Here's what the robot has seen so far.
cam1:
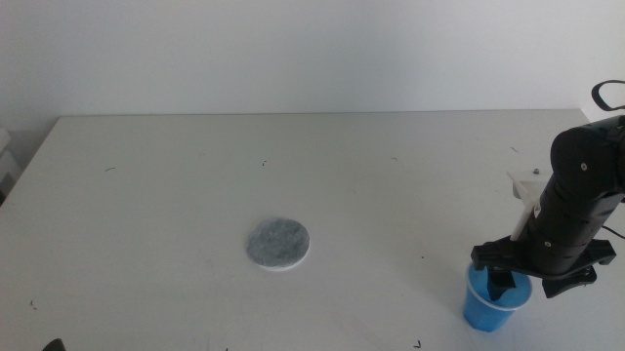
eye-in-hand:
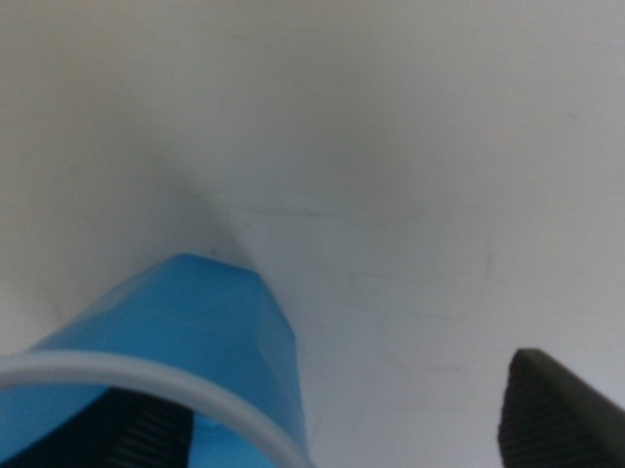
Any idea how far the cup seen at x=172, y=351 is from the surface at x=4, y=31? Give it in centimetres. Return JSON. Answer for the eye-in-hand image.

{"value_cm": 7.7}

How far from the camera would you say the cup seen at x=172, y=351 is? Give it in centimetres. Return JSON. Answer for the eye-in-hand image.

{"value_cm": 11.0}

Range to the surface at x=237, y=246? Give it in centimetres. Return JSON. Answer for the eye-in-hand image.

{"value_cm": 13.7}

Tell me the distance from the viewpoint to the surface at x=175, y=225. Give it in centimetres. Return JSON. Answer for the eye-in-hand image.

{"value_cm": 13.6}

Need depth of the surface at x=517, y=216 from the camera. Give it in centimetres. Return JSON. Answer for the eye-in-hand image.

{"value_cm": 13.6}

